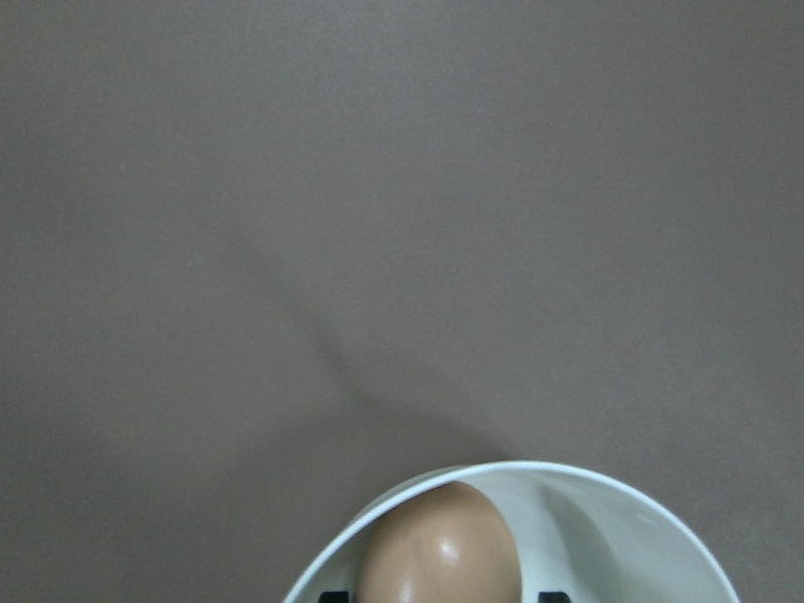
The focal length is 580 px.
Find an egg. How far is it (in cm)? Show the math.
Position in the image: (442, 547)
Opposite edges: (368, 542), (514, 542)
Size in pixels = 514 - 368 = 146 px
True size ≈ 3.8 cm
Depth = focal length · true size / size in pixels = 580 · 3.8 / 146 = 15.1 cm
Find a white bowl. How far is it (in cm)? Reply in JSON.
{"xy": [596, 540], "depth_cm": 16.7}
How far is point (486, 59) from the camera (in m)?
0.184
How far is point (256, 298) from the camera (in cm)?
17.3
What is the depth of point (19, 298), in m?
0.165
